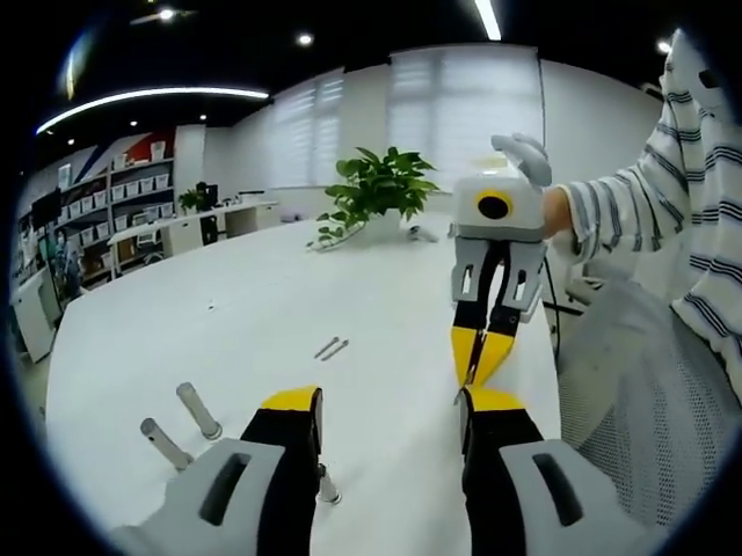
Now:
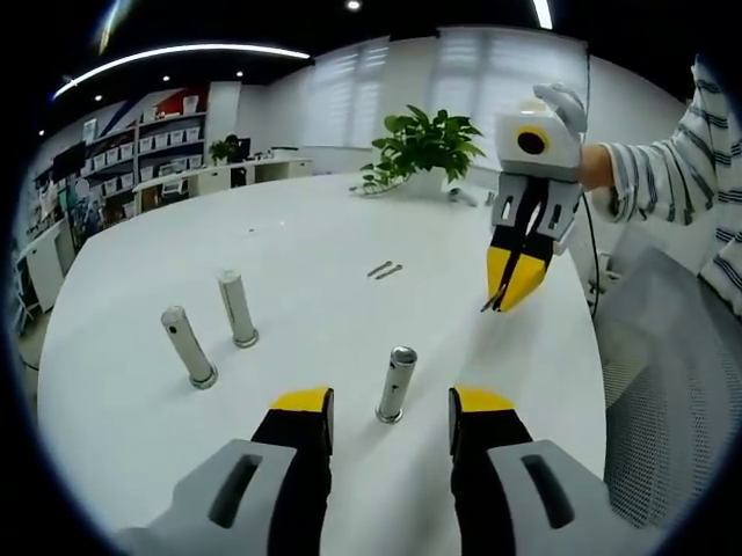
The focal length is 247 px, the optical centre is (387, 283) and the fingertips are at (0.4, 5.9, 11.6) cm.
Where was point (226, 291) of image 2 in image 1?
[184, 400]
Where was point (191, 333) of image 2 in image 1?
[165, 437]
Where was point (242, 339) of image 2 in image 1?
[209, 433]
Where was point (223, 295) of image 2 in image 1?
[182, 401]
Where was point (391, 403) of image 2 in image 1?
[328, 489]
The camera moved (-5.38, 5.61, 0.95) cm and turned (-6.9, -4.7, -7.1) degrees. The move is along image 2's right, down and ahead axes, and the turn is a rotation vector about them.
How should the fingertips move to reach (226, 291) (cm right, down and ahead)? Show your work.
Match in image 1: (184, 400)
Lens distortion: too large to triangulate
Depth by eye ≈ 15.5 cm
Right of the camera ≈ -12.0 cm
Down from the camera ≈ 0.6 cm
Offset = (right, down, depth) − fingertips = (-12.0, 0.6, 15.5) − (0.4, 5.9, 11.6) = (-12.4, -5.3, 3.9) cm
If I closed now, would that point be between the fingertips? no
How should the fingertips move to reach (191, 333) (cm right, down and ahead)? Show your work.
Match in image 1: (165, 437)
Lens distortion: too large to triangulate
Depth by eye ≈ 12.6 cm
Right of the camera ≈ -13.4 cm
Down from the camera ≈ 3.4 cm
Offset = (right, down, depth) − fingertips = (-13.4, 3.4, 12.6) − (0.4, 5.9, 11.6) = (-13.8, -2.5, 1.0) cm
If I closed now, would that point be between the fingertips? no
